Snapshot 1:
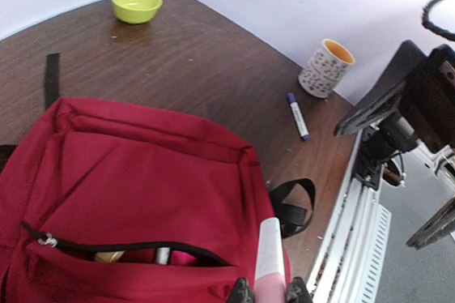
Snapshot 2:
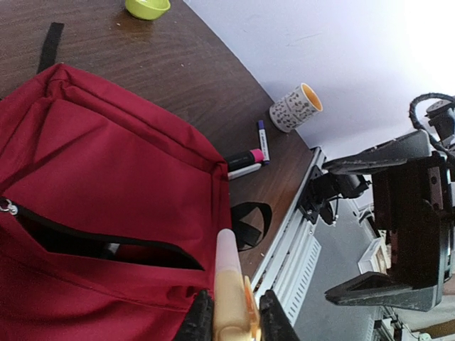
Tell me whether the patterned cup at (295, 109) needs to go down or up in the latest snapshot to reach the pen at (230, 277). Down.
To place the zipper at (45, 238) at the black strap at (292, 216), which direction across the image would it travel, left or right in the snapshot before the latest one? Right.
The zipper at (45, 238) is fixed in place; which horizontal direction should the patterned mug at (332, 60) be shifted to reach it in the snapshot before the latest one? Left.
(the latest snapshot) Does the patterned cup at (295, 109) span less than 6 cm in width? No.
